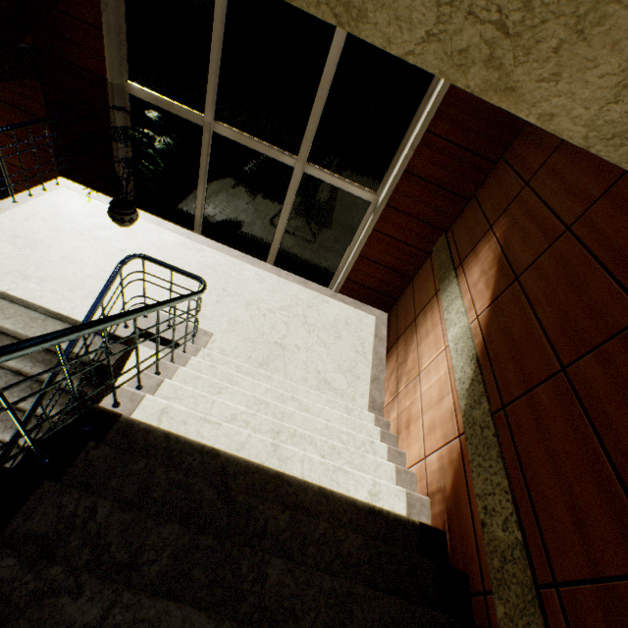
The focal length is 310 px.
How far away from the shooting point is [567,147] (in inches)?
107

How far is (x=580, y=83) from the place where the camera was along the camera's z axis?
1.36m

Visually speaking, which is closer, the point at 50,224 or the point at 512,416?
the point at 512,416

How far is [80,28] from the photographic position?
12.6 ft

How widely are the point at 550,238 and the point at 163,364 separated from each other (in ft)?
11.6

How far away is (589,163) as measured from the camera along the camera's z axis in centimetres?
240

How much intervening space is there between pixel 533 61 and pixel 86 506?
9.31 ft

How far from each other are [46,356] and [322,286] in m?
4.04

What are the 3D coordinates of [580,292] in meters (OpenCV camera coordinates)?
(1.72, -0.14, 2.03)

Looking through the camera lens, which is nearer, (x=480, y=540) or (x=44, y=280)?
(x=480, y=540)

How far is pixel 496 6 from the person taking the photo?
1.19 metres

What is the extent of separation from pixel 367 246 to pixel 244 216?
6.86 feet

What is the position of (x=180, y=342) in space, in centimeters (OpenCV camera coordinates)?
(-165, 36, 386)

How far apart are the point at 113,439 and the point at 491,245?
3695mm

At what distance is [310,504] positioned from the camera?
2.14 m

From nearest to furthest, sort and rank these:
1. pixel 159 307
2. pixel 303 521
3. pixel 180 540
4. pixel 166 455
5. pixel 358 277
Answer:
pixel 180 540 < pixel 303 521 < pixel 166 455 < pixel 159 307 < pixel 358 277

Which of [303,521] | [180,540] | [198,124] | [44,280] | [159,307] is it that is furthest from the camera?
[198,124]

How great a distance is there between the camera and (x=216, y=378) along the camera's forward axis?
10.9ft

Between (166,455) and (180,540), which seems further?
(166,455)

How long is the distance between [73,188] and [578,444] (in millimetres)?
6928

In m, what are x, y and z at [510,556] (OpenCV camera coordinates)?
(1.10, 1.36, 1.76)

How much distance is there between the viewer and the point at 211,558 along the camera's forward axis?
151cm

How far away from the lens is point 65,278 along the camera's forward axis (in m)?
3.93
